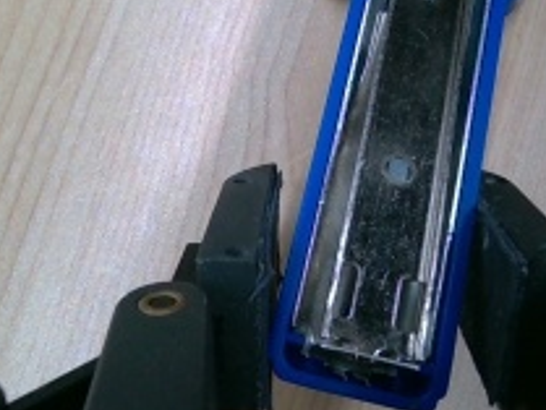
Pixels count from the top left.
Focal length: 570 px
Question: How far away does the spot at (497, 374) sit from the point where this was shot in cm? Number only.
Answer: 7.5

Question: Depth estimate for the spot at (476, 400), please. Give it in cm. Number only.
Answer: 11.5

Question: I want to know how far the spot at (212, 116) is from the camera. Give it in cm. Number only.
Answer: 12.8

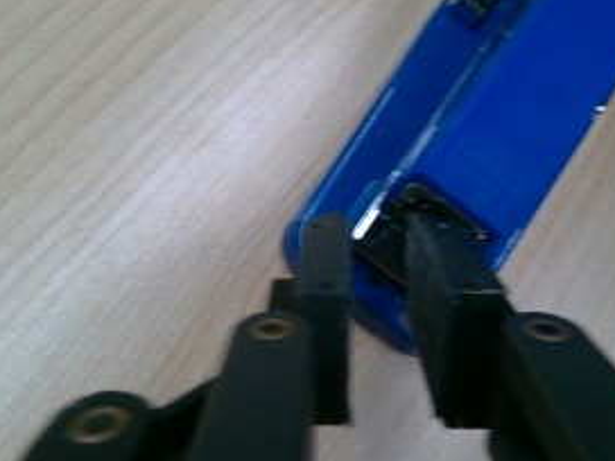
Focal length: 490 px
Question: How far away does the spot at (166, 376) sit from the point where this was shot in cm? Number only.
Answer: 11.1

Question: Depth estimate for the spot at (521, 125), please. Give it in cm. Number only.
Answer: 10.3

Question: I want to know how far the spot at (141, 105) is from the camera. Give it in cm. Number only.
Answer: 12.6

